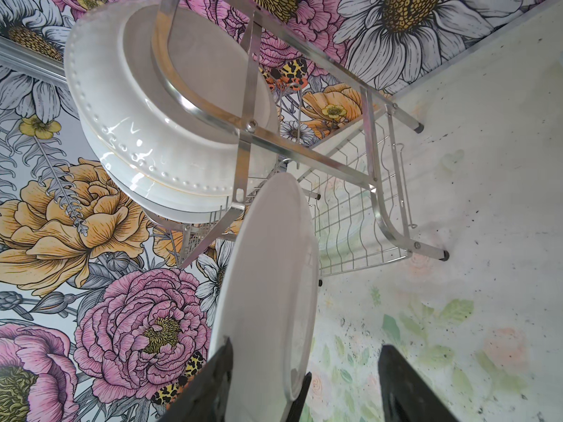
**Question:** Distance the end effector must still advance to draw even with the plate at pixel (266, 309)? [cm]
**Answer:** That'd be 2.7 cm.

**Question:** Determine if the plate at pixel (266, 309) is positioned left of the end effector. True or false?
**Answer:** true

